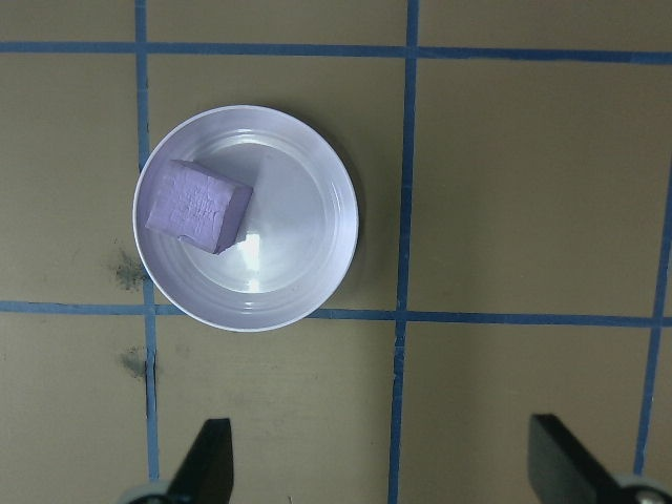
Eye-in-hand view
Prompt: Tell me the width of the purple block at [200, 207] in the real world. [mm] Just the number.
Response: 73

